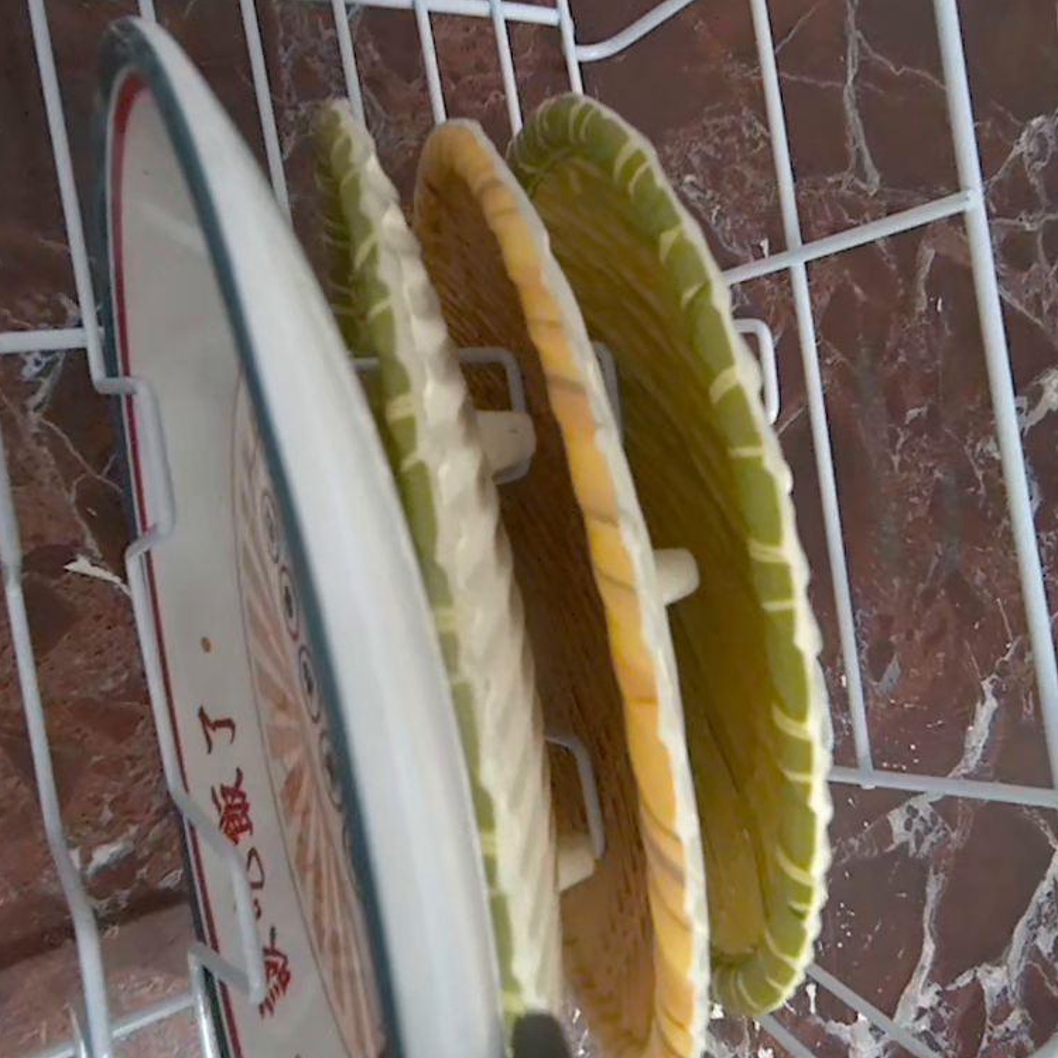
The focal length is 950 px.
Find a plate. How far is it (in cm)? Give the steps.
Pixel: (702, 449)
Endpoints: (596, 103), (807, 962)
Size in the image = √((807 - 596)² + (962 - 103)²) = 885 px
Real size ≈ 13.5 cm
Depth = focal length × real size / size in the image = 950 × 13.5 / 885 = 14.5 cm
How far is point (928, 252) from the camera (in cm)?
41.1
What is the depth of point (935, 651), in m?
0.397
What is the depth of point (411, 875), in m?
0.070
